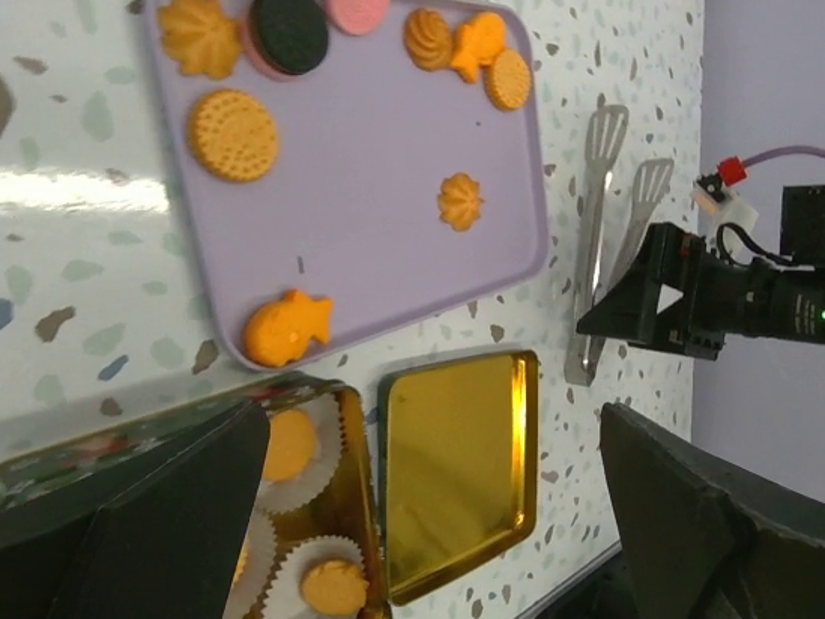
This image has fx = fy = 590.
The TCP must translate sideways to align with the lid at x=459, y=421, by 0.006 meters to the right.
The off-center distance of the purple tray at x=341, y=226 from the gripper centerline is 0.069 meters to the left.
The orange cookie at x=235, y=138 sits 0.232 meters from the gripper's fingertips.
Looking through the camera, the lid is about 0.474 meters away.
